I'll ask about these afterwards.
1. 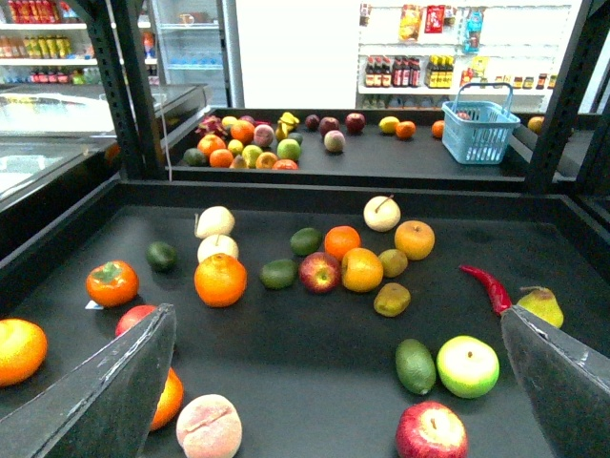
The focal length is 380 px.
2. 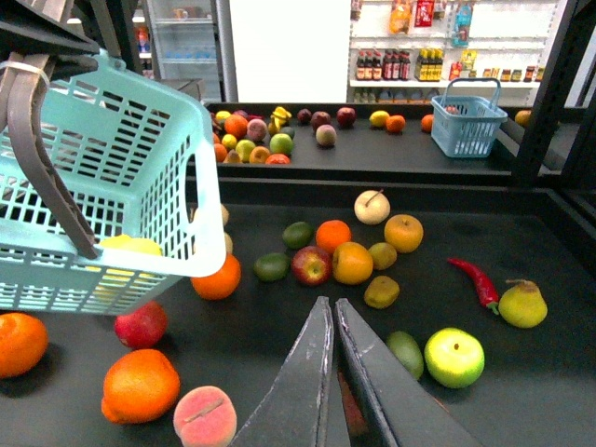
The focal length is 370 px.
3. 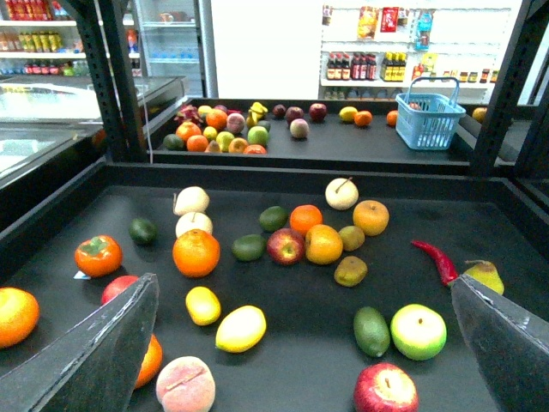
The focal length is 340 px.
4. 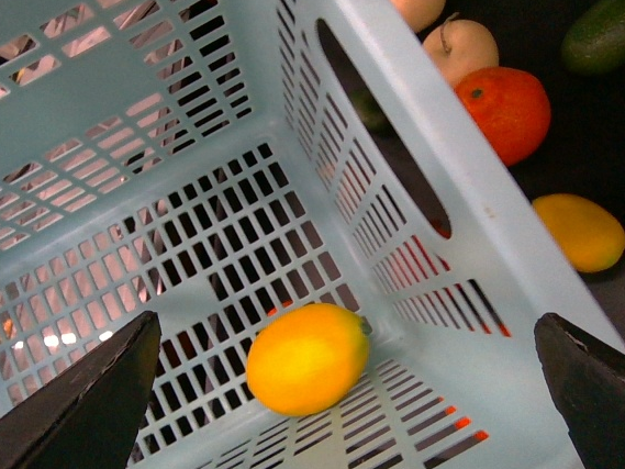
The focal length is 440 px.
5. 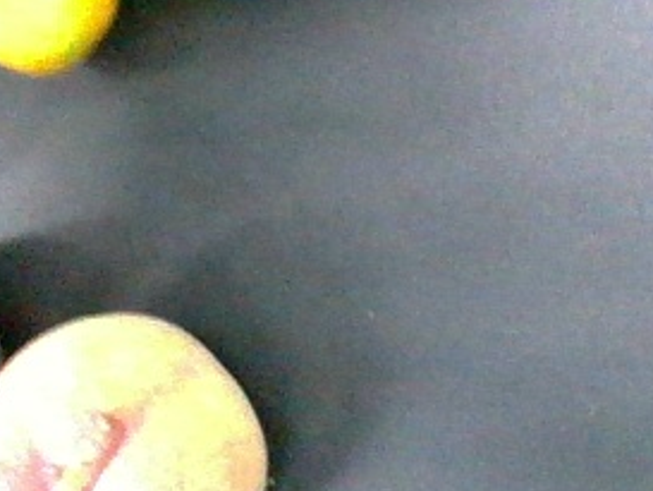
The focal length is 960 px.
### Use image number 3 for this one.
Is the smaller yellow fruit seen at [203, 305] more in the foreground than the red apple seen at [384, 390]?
no

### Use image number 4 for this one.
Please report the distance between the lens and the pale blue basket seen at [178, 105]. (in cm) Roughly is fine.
29 centimeters

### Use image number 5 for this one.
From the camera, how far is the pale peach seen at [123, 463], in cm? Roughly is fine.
25 centimeters

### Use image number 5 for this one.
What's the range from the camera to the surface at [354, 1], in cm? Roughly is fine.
29 centimeters

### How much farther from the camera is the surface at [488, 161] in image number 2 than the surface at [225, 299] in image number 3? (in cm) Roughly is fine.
77 centimeters

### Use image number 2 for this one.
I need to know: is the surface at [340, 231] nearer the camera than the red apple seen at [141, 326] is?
no

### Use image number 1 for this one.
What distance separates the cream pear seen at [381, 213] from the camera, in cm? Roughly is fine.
98 centimeters

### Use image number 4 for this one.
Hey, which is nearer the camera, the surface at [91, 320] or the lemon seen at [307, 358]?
the lemon seen at [307, 358]

